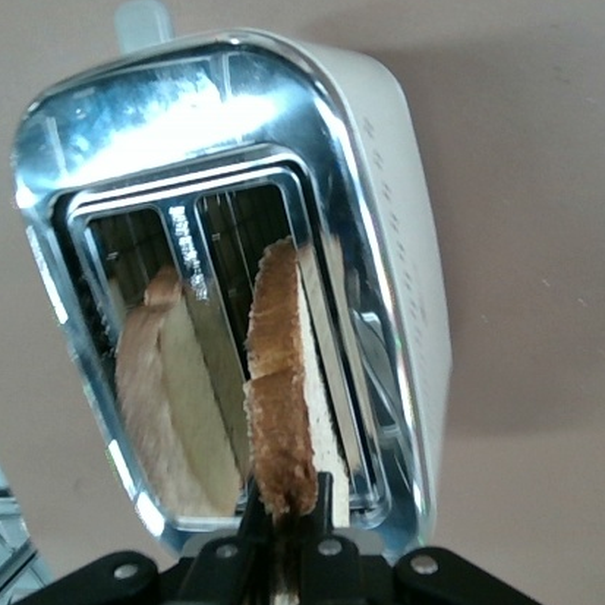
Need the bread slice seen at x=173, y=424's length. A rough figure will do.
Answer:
The estimated length of the bread slice seen at x=173, y=424 is 9 centimetres.
